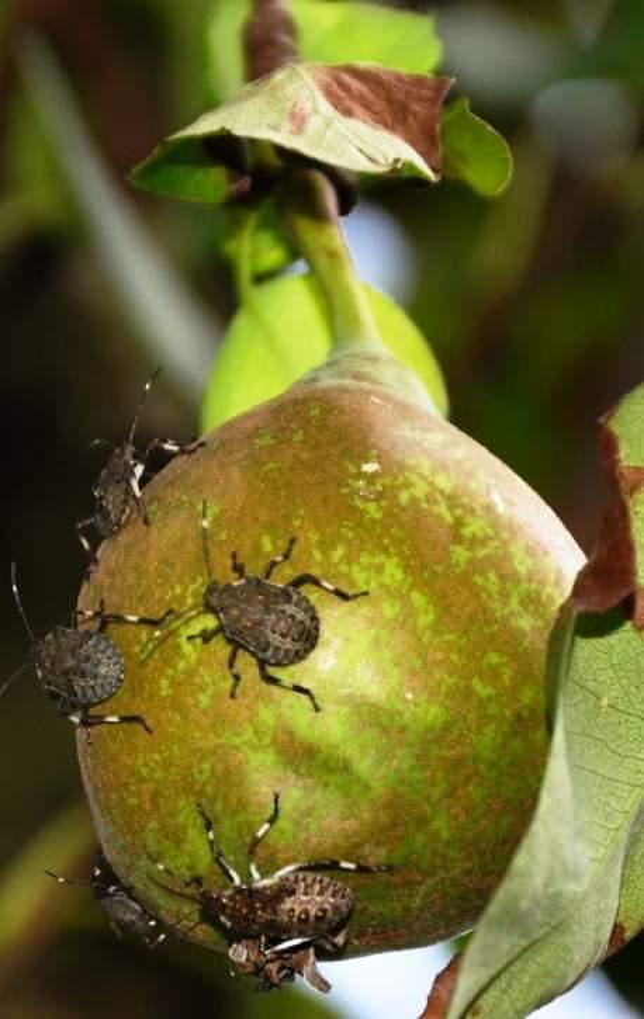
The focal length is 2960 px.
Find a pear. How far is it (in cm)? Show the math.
Position in the image: (366, 668)
Endpoints: (227, 946), (395, 394)
Span in the image = √((395 - 227)² + (946 - 394)²) = 577 px
True span ≈ 5.2 cm
Distance from the camera = focal length · true span / span in the image = 2960 · 5.2 / 577 = 26.7 cm
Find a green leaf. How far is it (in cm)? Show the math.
Position in the image: (314, 125)
Endpoints: (134, 170), (440, 103)
Span in the image = √((440 - 134)² + (170 - 103)²) = 313 px
True span ≈ 3.0 cm
Distance from the camera = focal length · true span / span in the image = 2960 · 3.0 / 313 = 28.4 cm
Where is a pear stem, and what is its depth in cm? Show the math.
Position in the image: (328, 257)
Endpoints: (295, 172), (364, 350)
Span in the image = √((364 - 295)² + (350 - 172)²) = 191 px
True span ≈ 2.0 cm
Distance from the camera = focal length · true span / span in the image = 2960 · 2.0 / 191 = 31.0 cm
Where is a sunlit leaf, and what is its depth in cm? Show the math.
Position in the image: (298, 346)
Endpoints: (214, 363), (416, 329)
Span in the image = √((416 - 214)² + (363 - 329)²) = 205 px
True span ≈ 2.3 cm
Distance from the camera = focal length · true span / span in the image = 2960 · 2.3 / 205 = 33.2 cm
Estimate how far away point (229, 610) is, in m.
0.26
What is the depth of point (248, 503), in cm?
26.9
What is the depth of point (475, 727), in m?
0.26
